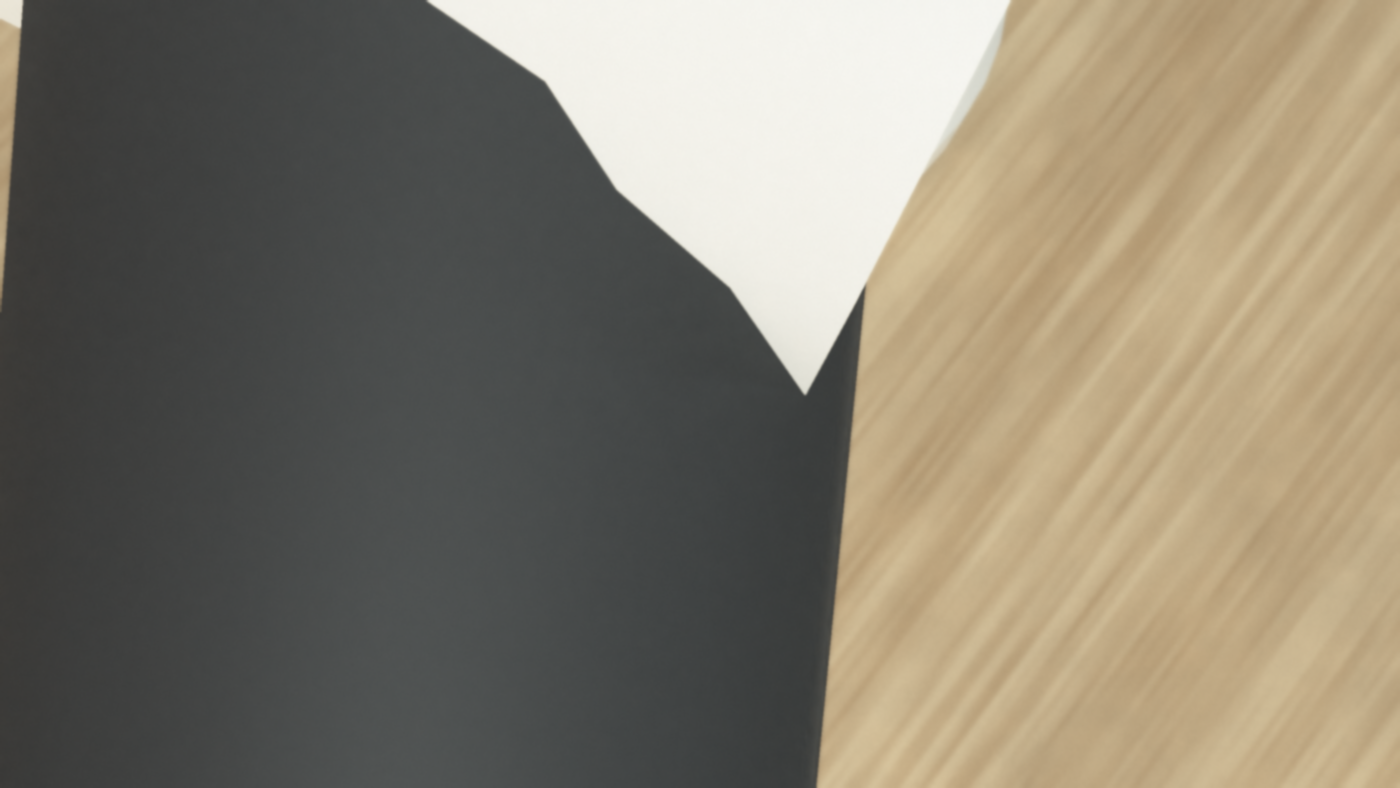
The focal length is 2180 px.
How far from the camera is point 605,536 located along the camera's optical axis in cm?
16.9

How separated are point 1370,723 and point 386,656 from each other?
0.454 m

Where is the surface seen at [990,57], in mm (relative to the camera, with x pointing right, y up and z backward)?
(74, 86, -559)

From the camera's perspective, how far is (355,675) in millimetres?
165

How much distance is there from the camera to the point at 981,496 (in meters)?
0.572

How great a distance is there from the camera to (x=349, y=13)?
0.530ft

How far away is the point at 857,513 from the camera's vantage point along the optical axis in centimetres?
57.0

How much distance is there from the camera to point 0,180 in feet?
1.879

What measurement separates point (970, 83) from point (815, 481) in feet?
1.261

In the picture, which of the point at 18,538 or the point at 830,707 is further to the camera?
the point at 830,707

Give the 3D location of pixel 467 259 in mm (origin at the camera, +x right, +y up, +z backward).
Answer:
(-17, 10, -163)

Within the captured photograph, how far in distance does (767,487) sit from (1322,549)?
427 mm

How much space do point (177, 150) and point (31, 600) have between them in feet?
0.130

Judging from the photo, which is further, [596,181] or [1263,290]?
[1263,290]

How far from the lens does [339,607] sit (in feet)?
0.540

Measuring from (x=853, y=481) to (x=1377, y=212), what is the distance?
0.162 meters

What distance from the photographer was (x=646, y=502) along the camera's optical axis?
170 mm

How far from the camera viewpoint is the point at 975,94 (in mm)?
558

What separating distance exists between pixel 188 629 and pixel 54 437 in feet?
0.067

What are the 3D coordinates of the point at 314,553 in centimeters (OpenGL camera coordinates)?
(-2.9, -1.2, -16.4)
